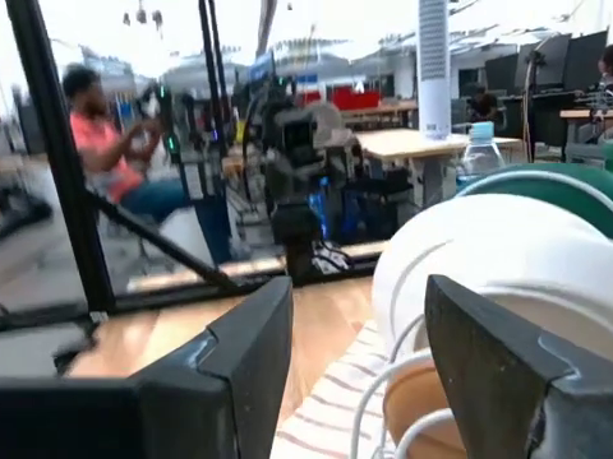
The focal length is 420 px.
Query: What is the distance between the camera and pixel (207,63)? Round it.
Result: 2.29m
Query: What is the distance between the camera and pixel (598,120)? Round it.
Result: 2.98m
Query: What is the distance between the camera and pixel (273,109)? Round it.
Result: 0.65m
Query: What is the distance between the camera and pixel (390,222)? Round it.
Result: 2.59m
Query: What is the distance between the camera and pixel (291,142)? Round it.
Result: 0.62m
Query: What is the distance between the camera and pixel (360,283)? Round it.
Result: 0.77m
